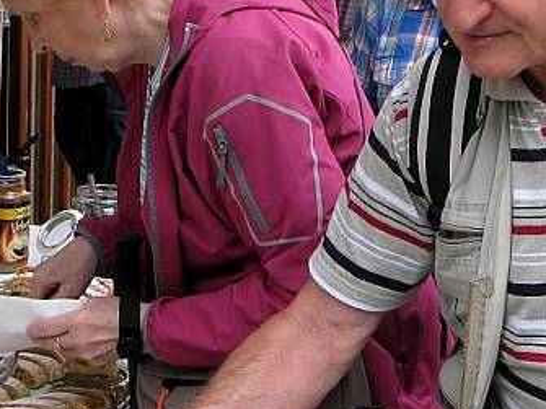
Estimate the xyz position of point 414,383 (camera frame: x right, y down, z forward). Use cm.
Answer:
(24, 30, 214)

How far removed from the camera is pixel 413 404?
212 cm

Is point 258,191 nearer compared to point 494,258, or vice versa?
point 494,258

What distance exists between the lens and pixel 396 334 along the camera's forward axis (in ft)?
6.97

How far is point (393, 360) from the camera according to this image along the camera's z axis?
2091 millimetres

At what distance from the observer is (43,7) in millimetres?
2193

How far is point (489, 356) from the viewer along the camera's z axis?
163cm

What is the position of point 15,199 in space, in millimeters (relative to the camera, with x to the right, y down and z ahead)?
(-604, -12, 3020)

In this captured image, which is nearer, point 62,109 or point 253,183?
point 253,183

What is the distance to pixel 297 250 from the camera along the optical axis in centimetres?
191

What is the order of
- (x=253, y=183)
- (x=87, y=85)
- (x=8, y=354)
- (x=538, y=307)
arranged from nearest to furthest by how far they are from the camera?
(x=538, y=307) → (x=253, y=183) → (x=8, y=354) → (x=87, y=85)

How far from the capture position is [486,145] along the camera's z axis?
5.41ft

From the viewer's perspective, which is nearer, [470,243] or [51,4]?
[470,243]

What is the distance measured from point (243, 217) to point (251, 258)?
5.5 inches

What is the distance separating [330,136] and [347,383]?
39cm

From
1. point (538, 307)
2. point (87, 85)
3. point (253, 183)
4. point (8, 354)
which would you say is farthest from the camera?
point (87, 85)

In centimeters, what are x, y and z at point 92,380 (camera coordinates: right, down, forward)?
(-32, 31, 229)

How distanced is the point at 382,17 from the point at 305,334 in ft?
6.16

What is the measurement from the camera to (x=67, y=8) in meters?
2.17

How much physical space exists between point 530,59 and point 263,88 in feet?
1.59

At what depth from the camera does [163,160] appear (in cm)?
202

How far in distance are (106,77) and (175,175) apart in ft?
7.75

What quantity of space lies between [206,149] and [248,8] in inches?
9.3
